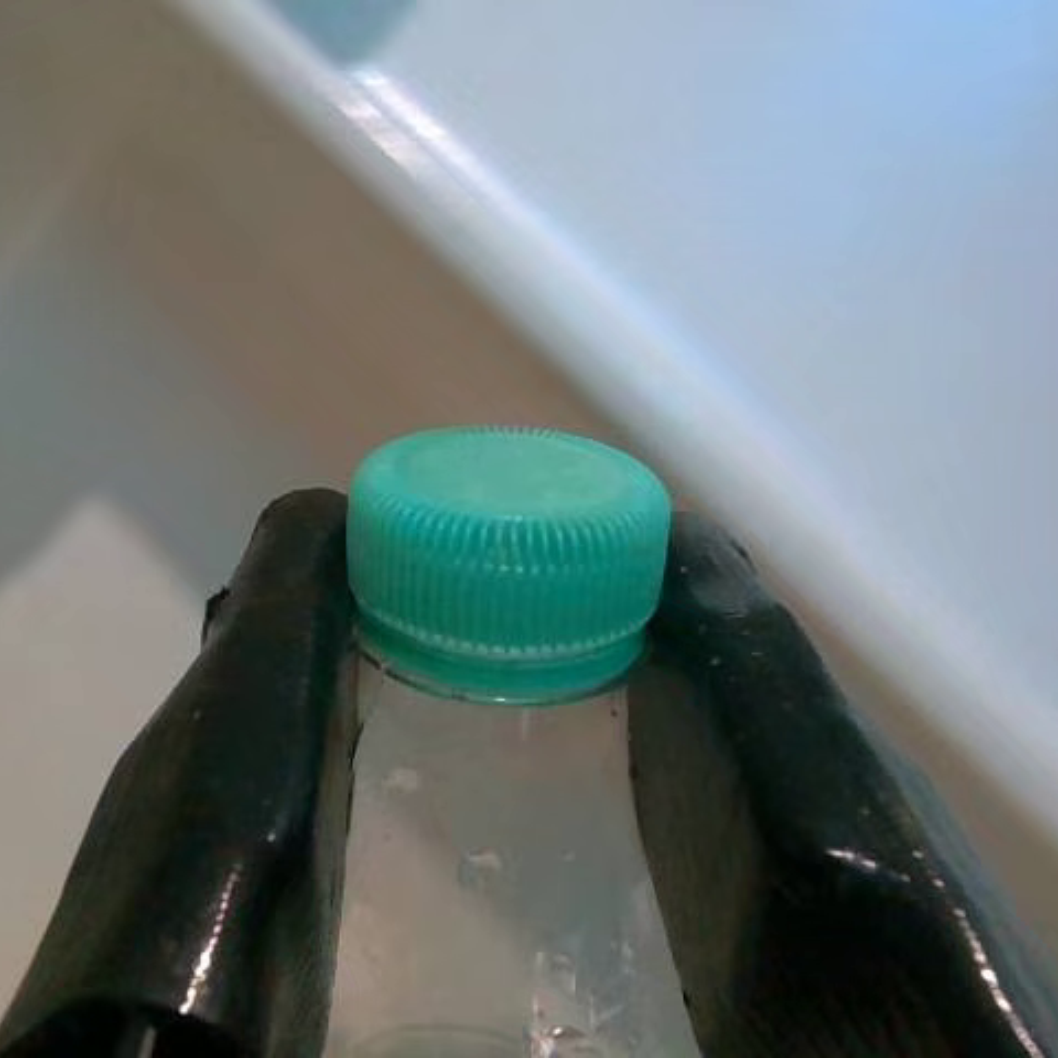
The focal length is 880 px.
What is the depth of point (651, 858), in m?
0.081
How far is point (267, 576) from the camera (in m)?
0.078
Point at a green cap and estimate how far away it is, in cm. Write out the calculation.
Location: (508, 549)
Endpoints: (350, 548), (661, 579)
Apparent span = sqrt((661 - 350)^2 + (579 - 548)^2) = 313 px
True span ≈ 2.7 cm
Distance from the camera = focal length * true span / apparent span = 880 * 2.7 / 313 = 7.6 cm
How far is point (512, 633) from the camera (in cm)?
7.3
